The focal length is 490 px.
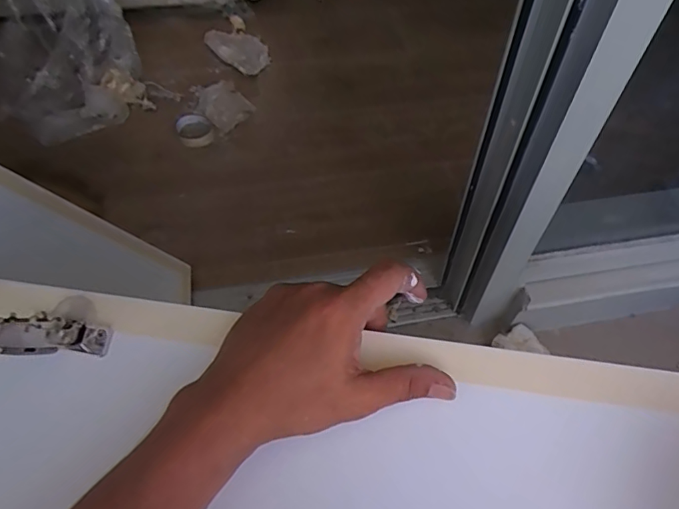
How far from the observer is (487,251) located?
0.728 m

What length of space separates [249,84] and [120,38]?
28.6 cm

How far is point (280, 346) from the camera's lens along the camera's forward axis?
0.920ft

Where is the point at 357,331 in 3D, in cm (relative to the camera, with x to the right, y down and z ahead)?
(1.1, 4.5, 28.4)

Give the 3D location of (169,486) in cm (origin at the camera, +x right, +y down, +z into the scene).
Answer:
(-9.0, 12.5, 26.6)

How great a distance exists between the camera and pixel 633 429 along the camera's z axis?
0.922 feet

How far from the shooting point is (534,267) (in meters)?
0.765

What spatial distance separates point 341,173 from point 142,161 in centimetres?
41.0

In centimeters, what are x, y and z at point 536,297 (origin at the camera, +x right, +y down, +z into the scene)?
(33.3, 7.3, 79.2)

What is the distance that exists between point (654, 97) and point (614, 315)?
54.8 centimetres

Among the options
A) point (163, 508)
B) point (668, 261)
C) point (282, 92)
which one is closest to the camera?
point (163, 508)

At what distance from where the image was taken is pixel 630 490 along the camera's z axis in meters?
0.276

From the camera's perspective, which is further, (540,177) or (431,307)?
(431,307)

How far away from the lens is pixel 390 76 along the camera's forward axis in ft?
3.876

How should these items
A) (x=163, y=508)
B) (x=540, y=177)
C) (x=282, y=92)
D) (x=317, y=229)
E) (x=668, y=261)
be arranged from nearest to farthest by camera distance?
(x=163, y=508) → (x=540, y=177) → (x=668, y=261) → (x=317, y=229) → (x=282, y=92)

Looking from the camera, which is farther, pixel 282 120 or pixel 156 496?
pixel 282 120

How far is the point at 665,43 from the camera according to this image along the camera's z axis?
3.424 feet

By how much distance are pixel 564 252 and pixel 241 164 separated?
26.63 inches

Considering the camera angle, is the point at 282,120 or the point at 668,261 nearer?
the point at 668,261

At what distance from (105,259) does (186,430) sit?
0.606 meters

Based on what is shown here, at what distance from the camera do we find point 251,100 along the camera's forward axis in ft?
3.701

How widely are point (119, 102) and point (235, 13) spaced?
39.1cm

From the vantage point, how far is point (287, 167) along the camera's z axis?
1.064 meters
